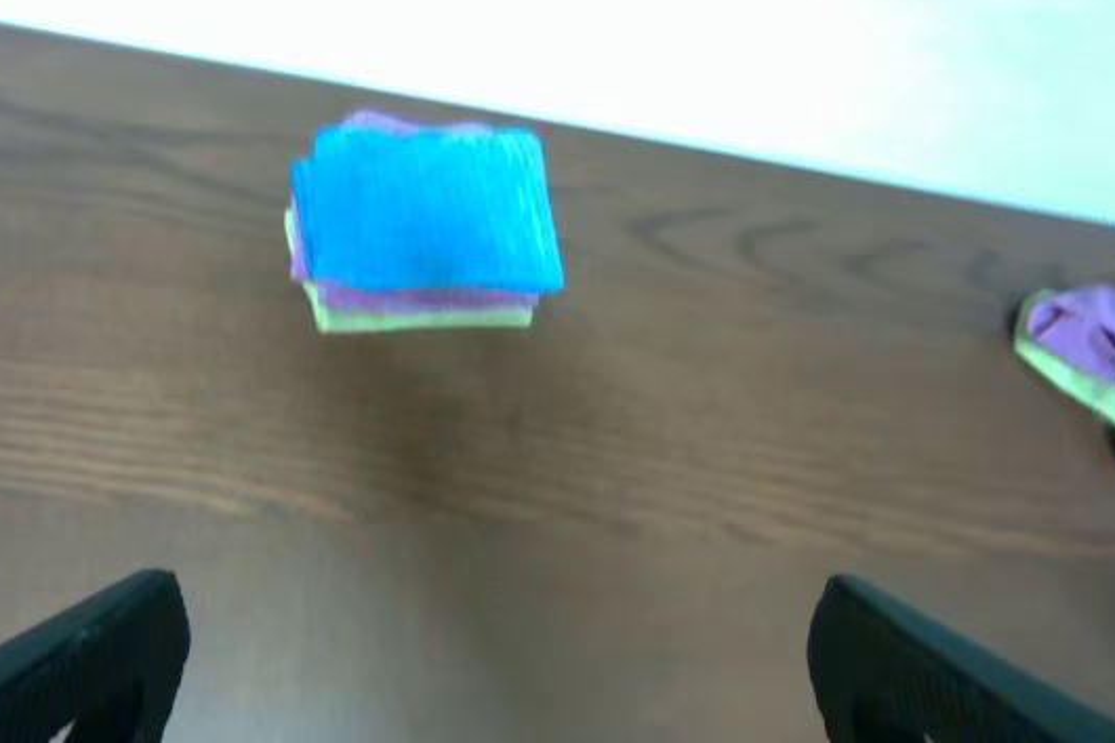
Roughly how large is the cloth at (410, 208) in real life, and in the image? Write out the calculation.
Real size ≈ 15.7 cm
Endpoints: (297, 207), (549, 210)
Size in pixels = √((549 − 297)² + (210 − 207)²) = 252 px
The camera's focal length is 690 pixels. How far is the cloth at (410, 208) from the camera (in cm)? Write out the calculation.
Distance = focal length × real size ÷ size in pixels = 690 × 15.7 ÷ 252 = 43.0 cm
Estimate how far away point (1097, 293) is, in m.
0.587
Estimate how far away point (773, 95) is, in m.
0.590
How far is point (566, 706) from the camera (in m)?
0.396
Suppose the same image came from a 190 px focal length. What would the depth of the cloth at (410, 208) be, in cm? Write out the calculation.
Distance = focal length × real size ÷ size in pixels = 190 × 15.7 ÷ 252 = 11.8 cm
